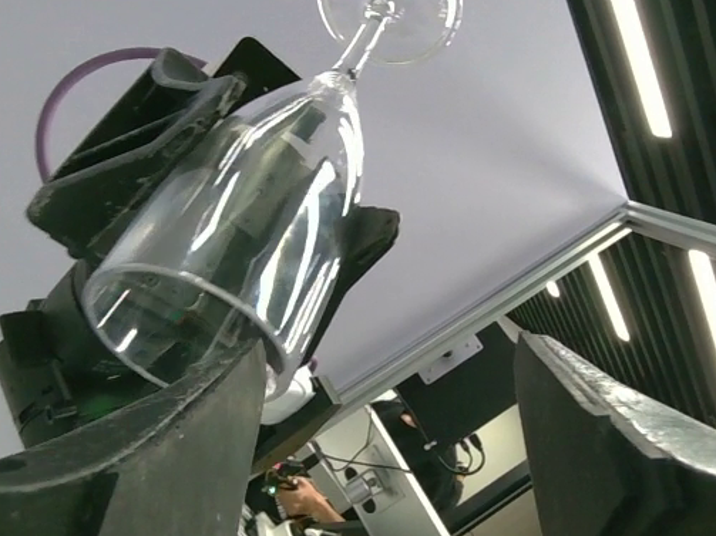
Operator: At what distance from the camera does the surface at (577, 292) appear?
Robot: 170.7 in.
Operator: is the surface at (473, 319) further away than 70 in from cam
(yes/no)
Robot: No.
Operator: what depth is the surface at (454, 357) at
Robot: 40.3 in.
